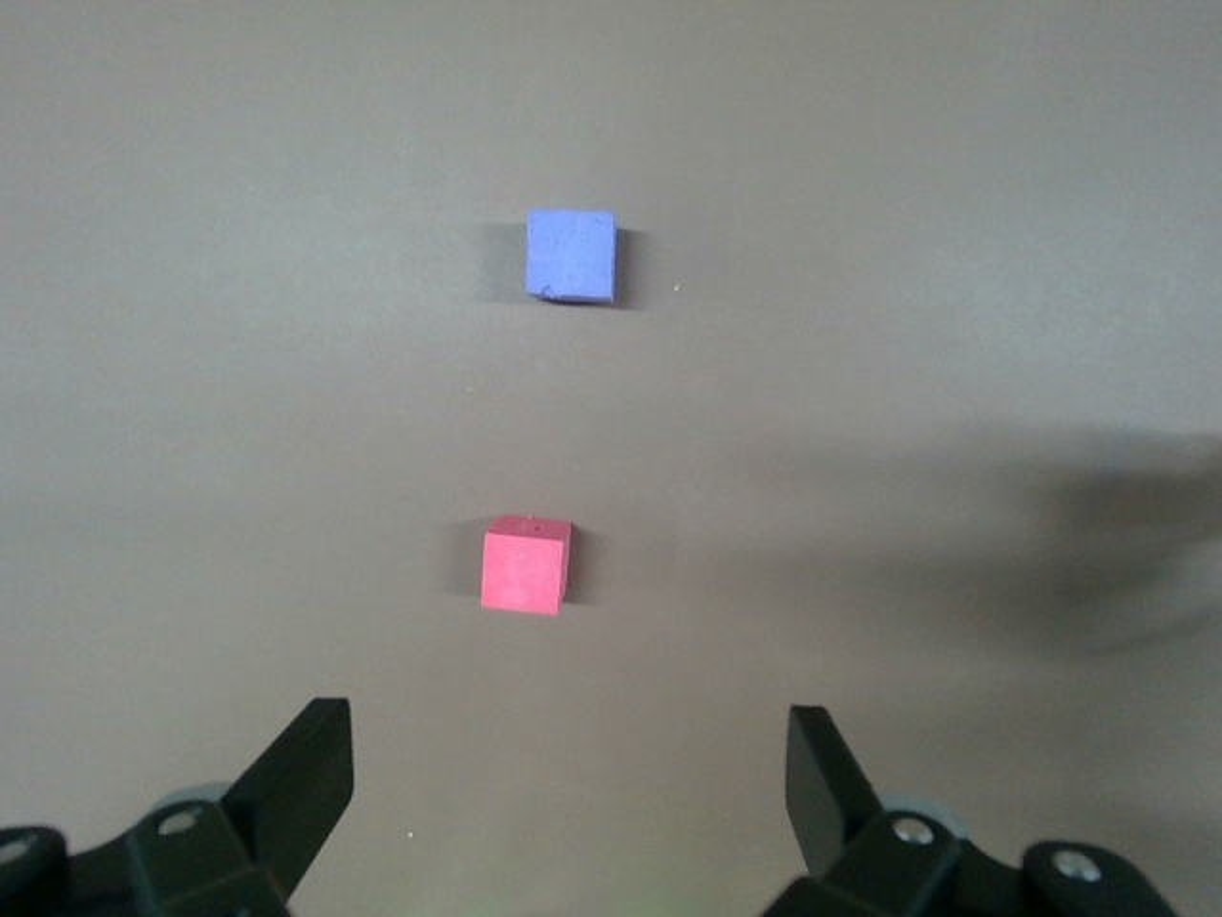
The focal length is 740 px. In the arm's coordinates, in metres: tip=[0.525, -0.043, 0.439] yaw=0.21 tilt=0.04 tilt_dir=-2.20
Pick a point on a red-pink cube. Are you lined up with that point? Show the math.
Red-pink cube: pixel (526, 566)
Going straight down, the gripper lands at: (621, 480)
Error right in the picture: about -0.071 m
Error up in the picture: about -0.056 m
Picture right, in the arm's axes = (cos(yaw), sin(yaw)) = (cos(0.21), sin(0.21)) = (0.978, 0.208)
Picture up, in the arm's axes = (-sin(yaw), cos(yaw)) = (-0.208, 0.978)
Move = error right * picture right + error up * picture up = -0.071 * (0.978, 0.208) + (-0.056) * (-0.208, 0.978) = (-0.058, -0.070) m
New position = tip + move = (0.525, -0.043) + (-0.058, -0.070) = (0.467, -0.113) m
Distance to move = sqrt((-0.058)^2 + (-0.070)^2) = 0.091 m
Lined up (within 0.02 m)? 0.091 >= 0.02, so no
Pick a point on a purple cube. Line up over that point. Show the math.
Purple cube: pixel (571, 255)
Going straight down, the gripper lands at: (621, 480)
Error right in the picture: about -0.030 m
Error up in the picture: about 0.169 m
Picture right, in the arm's axes = (cos(yaw), sin(yaw)) = (cos(0.21), sin(0.21)) = (0.978, 0.208)
Picture up, in the arm's axes = (-sin(yaw), cos(yaw)) = (-0.208, 0.978)
Move = error right * picture right + error up * picture up = -0.030 * (0.978, 0.208) + 0.169 * (-0.208, 0.978) = (-0.064, 0.159) m
New position = tip + move = (0.525, -0.043) + (-0.064, 0.159) = (0.461, 0.116) m
Distance to move = sqrt((-0.064)^2 + 0.159^2) = 0.171 m
Lined up already (within 0.02 m)? 0.171 >= 0.02, so no
